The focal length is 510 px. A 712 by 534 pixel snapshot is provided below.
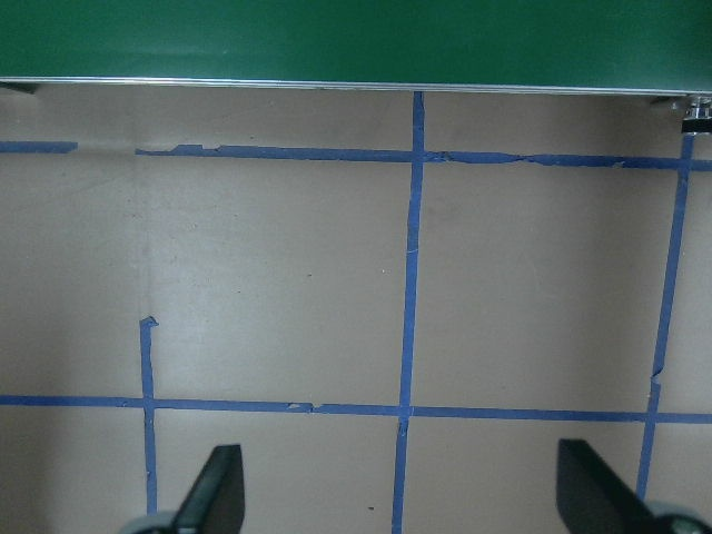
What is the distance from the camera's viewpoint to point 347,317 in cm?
48.3

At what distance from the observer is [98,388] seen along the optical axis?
49.5 cm

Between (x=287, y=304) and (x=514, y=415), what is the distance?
244 millimetres

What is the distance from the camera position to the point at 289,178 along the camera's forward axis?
46.2 cm

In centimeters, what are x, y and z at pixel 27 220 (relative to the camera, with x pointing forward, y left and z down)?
(46.9, 30.5, -4.1)

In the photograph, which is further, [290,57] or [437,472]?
[437,472]

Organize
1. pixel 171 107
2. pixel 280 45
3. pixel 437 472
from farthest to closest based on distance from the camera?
1. pixel 437 472
2. pixel 171 107
3. pixel 280 45

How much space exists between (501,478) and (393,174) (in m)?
0.317

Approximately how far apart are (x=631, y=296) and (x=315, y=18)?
14.53 inches

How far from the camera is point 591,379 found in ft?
1.615

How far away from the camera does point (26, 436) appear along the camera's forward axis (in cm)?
50.3

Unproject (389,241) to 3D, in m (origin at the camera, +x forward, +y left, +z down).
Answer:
(0.471, -0.027, -0.022)

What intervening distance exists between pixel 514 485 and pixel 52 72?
0.542 meters

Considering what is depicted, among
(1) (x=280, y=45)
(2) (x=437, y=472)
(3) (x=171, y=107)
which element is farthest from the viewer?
(2) (x=437, y=472)

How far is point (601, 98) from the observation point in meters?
0.451

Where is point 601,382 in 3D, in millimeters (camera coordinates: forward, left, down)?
(493, -231, 111)

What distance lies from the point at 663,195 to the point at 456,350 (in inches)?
9.23

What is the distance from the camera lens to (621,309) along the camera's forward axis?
0.481 meters

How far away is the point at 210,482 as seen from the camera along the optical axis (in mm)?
123

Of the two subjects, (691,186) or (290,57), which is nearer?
(290,57)

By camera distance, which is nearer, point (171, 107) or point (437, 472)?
point (171, 107)

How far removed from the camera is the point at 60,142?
45.8 centimetres

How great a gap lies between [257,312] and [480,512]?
0.980ft
